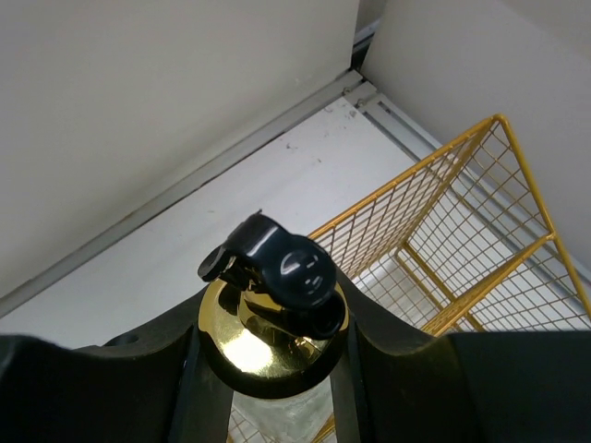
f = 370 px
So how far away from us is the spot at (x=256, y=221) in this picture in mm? about 86 millimetres
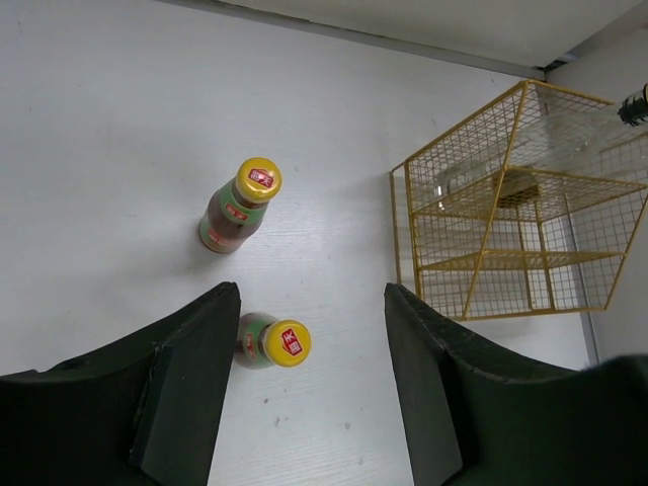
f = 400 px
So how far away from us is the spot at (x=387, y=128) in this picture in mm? about 589 millimetres
